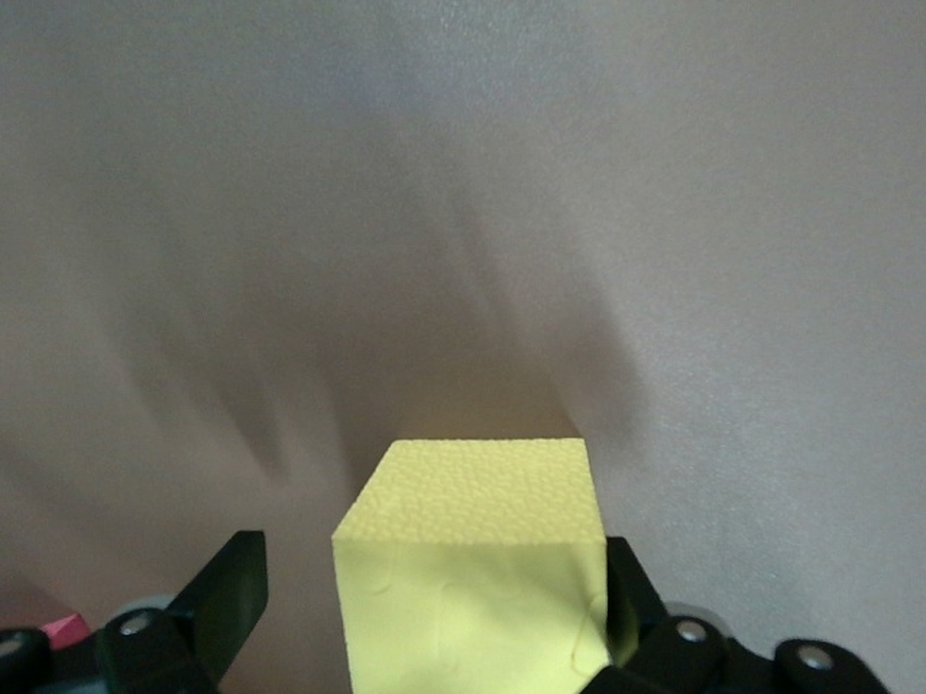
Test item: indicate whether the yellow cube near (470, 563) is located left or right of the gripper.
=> I'm going with right.
